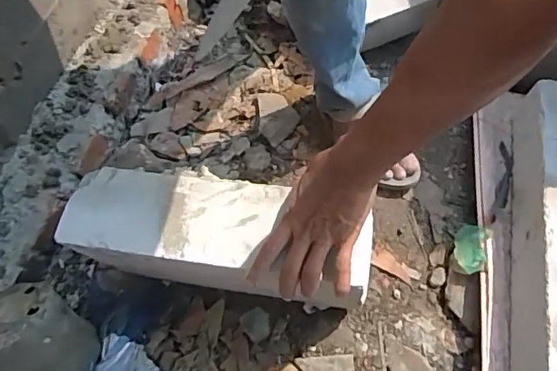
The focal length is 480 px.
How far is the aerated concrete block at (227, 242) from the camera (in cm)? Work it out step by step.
Edge pixels: (64, 206), (371, 262)
True span: about 38.8 cm
Span in the image = sqrt((371 - 64)^2 + (262 - 206)^2) = 312 px
Depth = focal length * true span / span in the image = 480 * 38.8 / 312 = 59.7 cm
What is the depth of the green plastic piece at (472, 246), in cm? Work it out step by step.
Edge pixels: (470, 224), (470, 275)
True span: about 7.6 cm
Span in the image = 275 - 224 = 51 px
Depth = focal length * true span / span in the image = 480 * 7.6 / 51 = 71.5 cm
